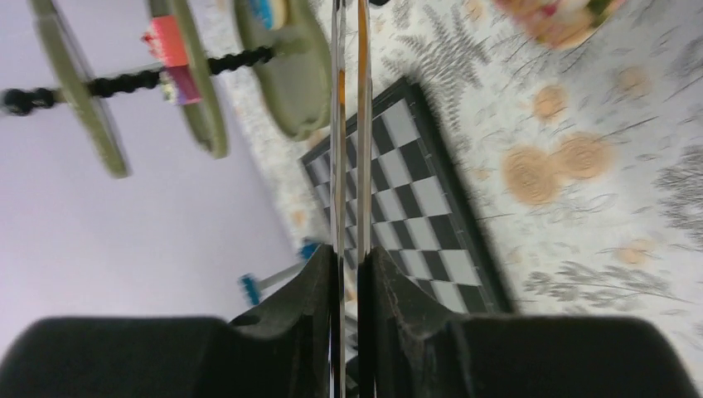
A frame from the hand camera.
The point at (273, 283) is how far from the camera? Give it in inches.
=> The depth is 29 in.
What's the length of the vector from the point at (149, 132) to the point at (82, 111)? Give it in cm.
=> The distance is about 57 cm.
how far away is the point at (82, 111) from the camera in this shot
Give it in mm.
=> I'd estimate 333 mm.
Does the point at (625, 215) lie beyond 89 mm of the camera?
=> Yes
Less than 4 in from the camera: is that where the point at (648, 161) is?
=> No
